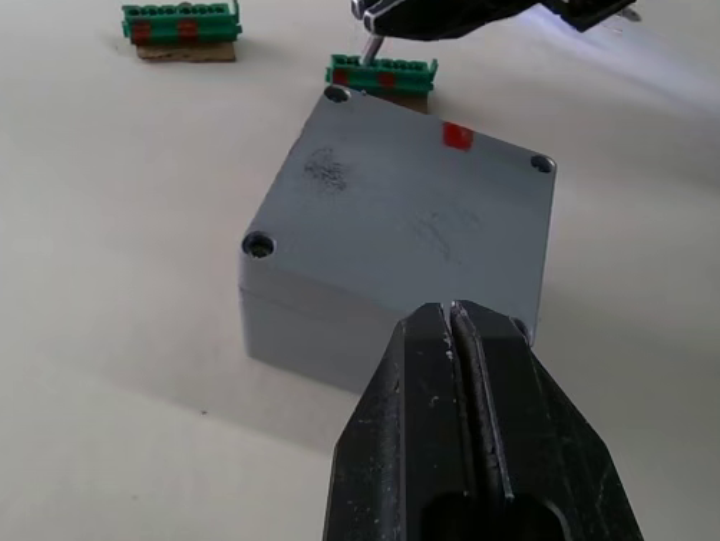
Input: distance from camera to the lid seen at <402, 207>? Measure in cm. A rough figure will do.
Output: roughly 16 cm
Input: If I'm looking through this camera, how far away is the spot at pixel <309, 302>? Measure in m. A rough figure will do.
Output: roughly 0.15 m
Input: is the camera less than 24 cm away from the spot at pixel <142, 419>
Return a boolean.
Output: true
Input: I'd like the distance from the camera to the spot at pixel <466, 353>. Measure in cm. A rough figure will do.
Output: roughly 8 cm
